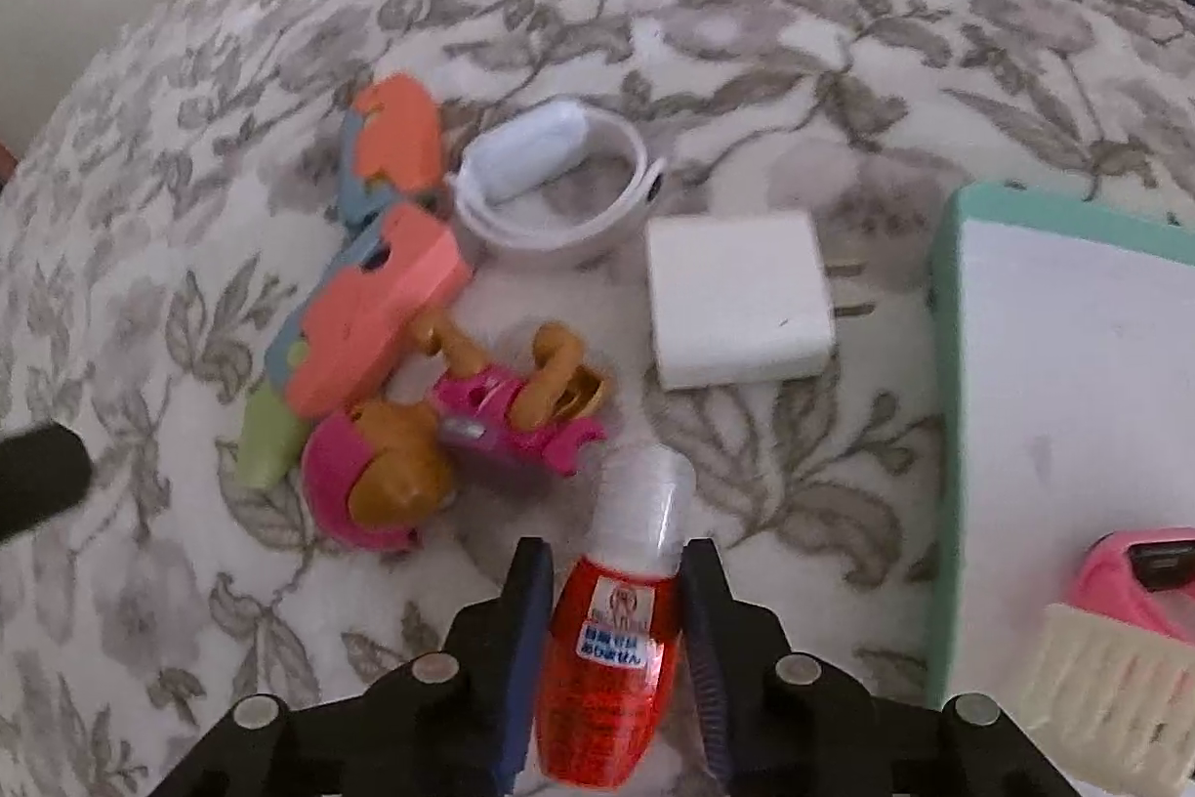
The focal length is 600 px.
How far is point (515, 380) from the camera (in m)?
0.140
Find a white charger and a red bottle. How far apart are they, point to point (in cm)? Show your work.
White charger: at (741, 293), depth ≈ 13.5 cm
Red bottle: at (610, 658), depth ≈ 10.5 cm
Gap across the image ≈ 7.9 cm
Depth gap = 13.5 - 10.5 = 3.0 cm
Total distance = sqrt(gap across the image^2 + depth gap^2) = sqrt(7.9^2 + 3.0^2) = 8.5 cm
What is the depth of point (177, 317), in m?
0.207
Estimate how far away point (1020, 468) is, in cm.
12.9
